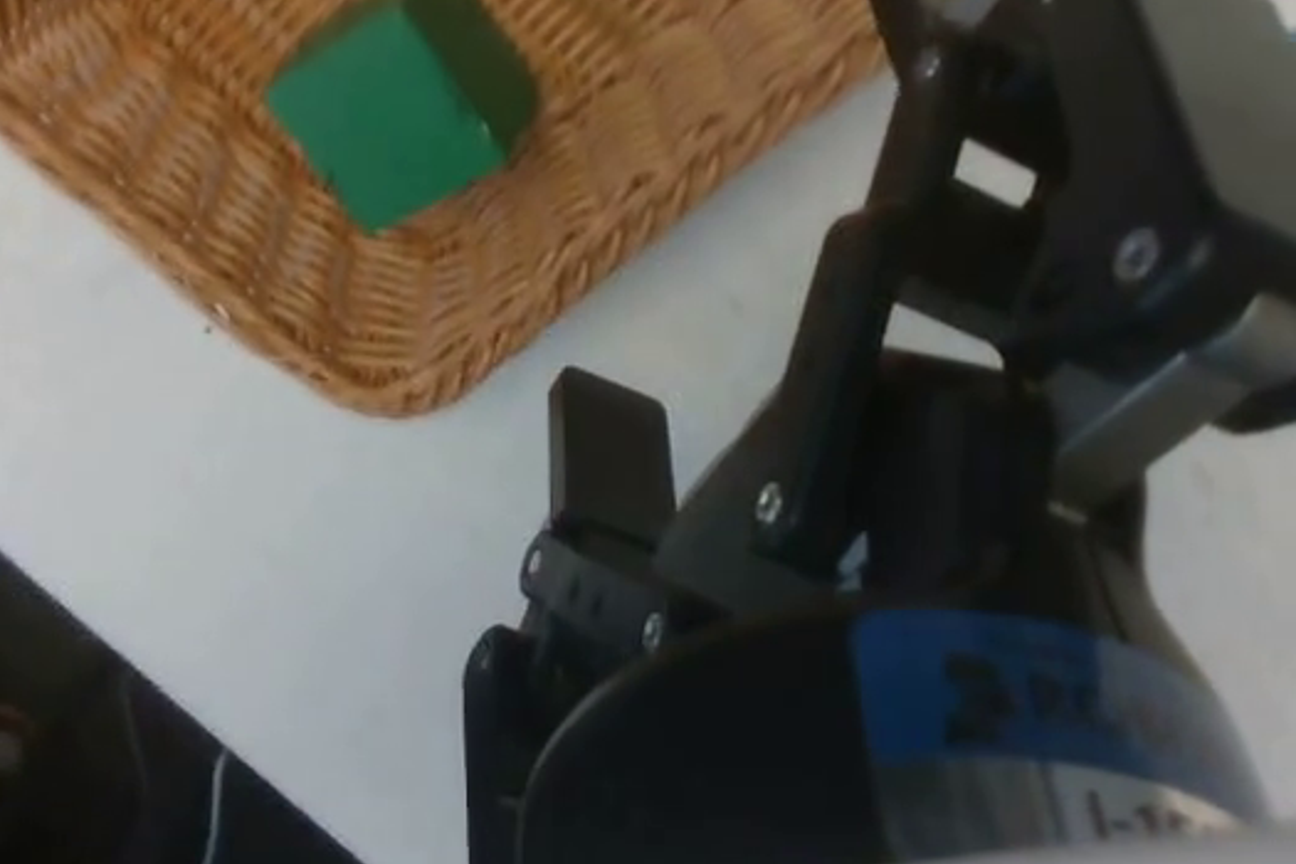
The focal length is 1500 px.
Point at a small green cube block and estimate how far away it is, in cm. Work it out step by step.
Pixel: (411, 99)
Endpoints: (312, 164), (502, 32)
Size in pixels = sqrt((502 - 312)**2 + (164 - 32)**2) = 231 px
Real size ~ 6.6 cm
Depth = focal length * real size / size in pixels = 1500 * 6.6 / 231 = 42.9 cm
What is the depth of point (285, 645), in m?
0.619
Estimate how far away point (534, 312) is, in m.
0.429
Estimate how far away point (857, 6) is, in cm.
38.7
